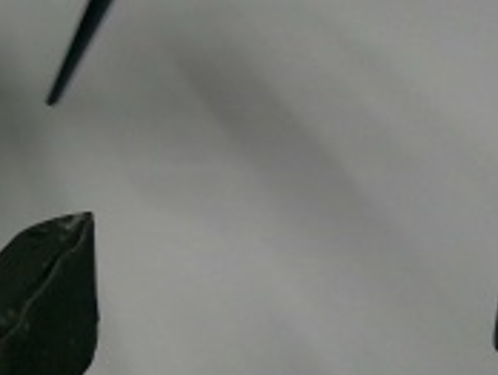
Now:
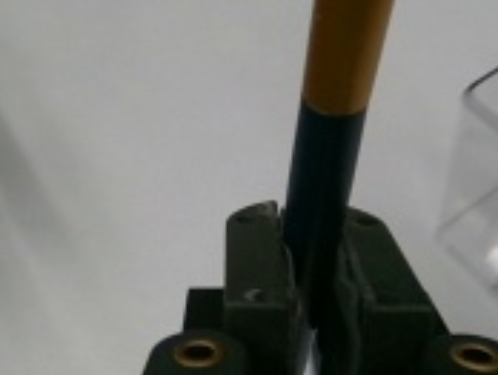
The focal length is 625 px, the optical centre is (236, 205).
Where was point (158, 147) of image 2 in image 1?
[363, 89]
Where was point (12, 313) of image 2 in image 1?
[207, 234]
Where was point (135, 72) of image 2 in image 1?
[328, 25]
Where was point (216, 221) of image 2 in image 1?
[443, 159]
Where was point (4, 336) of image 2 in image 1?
[198, 256]
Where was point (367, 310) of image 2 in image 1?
on the gripper
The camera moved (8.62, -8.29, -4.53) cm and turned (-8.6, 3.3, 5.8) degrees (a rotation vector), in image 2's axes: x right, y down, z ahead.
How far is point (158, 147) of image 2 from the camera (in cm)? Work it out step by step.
Match in image 1: (363, 89)
Lens distortion: small
Without the rotation = (363, 89) rotated by (8.6, -3.3, -5.8) degrees = (313, -21)
Disparity in y = -21 - 147 = -168 px
Pixels from centre = -21 - 205 = -226 px
Depth = (focal length * move down - pixels from centre * move ahead) / disparity = (625 * (-8.29) - (-226) * (-4.53)) / (-168) = (-5181.25 - 1023.78) / (-168) = -6205.03 / (-168) = 36.9 cm
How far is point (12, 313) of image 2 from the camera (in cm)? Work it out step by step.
Match in image 1: (207, 234)
Lens distortion: small
Without the rotation = (207, 234) rotated by (8.6, -3.3, -5.8) degrees = (169, 145)
Disparity in y = 145 - 313 = -168 px
Pixels from centre = 145 - 205 = -60 px
Depth = (focal length * move down - pixels from centre * move ahead) / disparity = (625 * (-8.29) - (-60) * (-4.53)) / (-168) = (-5181.25 - 271.8) / (-168) = -5453.05 / (-168) = 32.5 cm
